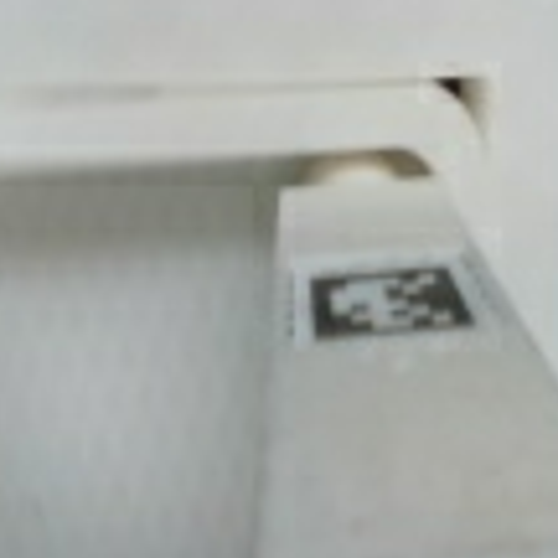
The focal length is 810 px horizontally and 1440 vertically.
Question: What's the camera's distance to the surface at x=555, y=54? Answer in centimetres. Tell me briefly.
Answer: Around 15.6 cm.

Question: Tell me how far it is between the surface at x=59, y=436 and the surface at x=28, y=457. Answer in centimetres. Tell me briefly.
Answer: I'd say 0.7 cm.

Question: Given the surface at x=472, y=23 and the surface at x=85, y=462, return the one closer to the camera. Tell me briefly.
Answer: the surface at x=472, y=23

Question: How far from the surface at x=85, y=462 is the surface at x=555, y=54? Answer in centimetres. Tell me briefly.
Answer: About 11.6 cm apart.

